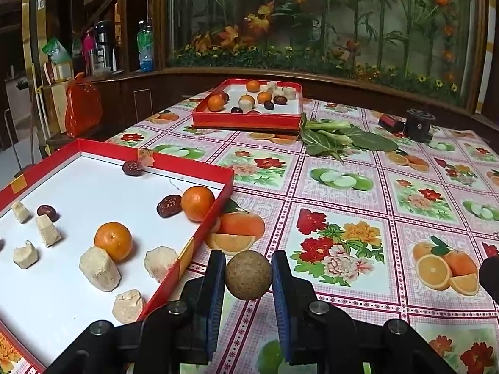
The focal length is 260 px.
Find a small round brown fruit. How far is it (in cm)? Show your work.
Position in the image: (247, 271)
Edge pixels: (248, 250), (248, 300)
Size in pixels = 300 - 250 = 50 px
Real size: about 2.2 cm
Depth = focal length * real size / size in pixels = 260 * 2.2 / 50 = 11.4 cm
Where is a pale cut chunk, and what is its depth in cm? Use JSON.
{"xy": [96, 265], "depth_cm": 16.2}
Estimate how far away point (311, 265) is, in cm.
21.2
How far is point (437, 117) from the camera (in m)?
1.068
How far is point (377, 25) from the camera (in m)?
1.029
